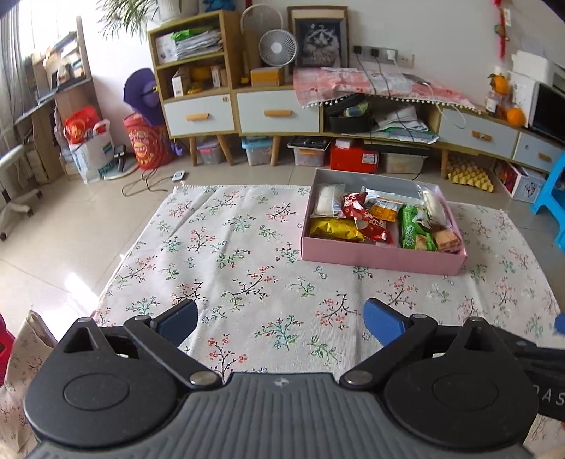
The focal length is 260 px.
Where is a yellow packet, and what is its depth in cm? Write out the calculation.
Location: (334, 229)
Edges: (309, 225), (359, 231)
Apparent span = sqrt((359 - 309)^2 + (231 - 225)^2) = 50 px
Real span: about 7.2 cm
Distance from the camera = focal length * real span / apparent span = 260 * 7.2 / 50 = 37.4 cm
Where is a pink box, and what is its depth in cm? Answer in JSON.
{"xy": [381, 260], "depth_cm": 34.4}
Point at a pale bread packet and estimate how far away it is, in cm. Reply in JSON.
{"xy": [327, 198], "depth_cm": 42.1}
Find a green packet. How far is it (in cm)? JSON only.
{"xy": [412, 228], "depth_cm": 35.0}
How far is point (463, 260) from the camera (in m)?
0.311
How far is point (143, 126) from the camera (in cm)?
121.0
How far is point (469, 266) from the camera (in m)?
0.344
